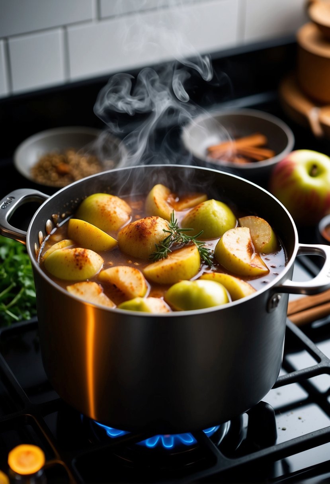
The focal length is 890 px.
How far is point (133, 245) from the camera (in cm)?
84.0
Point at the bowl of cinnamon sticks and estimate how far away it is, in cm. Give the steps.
Pixel: (239, 141)
Edge pixels: (182, 137), (293, 147)
Apparent span = sqrt((293 - 182)^2 + (147 - 137)^2) = 111 px
Physical span: about 14.8 cm
Distance = focal length * physical span / apparent span = 890 * 14.8 / 111 = 118.7 cm
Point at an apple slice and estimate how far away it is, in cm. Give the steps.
Pixel: (196, 295)
Edge pixels: (165, 297), (227, 293)
Apparent span = sqrt((227 - 165)^2 + (297 - 293)^2) = 62 px
Physical span: about 5.3 cm
Distance = focal length * physical span / apparent span = 890 * 5.3 / 62 = 76.1 cm
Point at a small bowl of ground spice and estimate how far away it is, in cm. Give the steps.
Pixel: (67, 155)
Edge pixels: (13, 162), (123, 147)
Apparent span = sqrt((123 - 13)^2 + (162 - 147)^2) = 111 px
Physical span: about 14.1 cm
Distance = focal length * physical span / apparent span = 890 * 14.1 / 111 = 113.1 cm
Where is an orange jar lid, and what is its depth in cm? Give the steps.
Pixel: (26, 459)
Edge pixels: (8, 461), (44, 457)
Apparent span = sqrt((44 - 8)^2 + (461 - 457)^2) = 36 px
Physical span: about 3.1 cm
Distance = focal length * physical span / apparent span = 890 * 3.1 / 36 = 76.6 cm
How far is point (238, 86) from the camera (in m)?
1.276
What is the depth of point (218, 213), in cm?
86.7
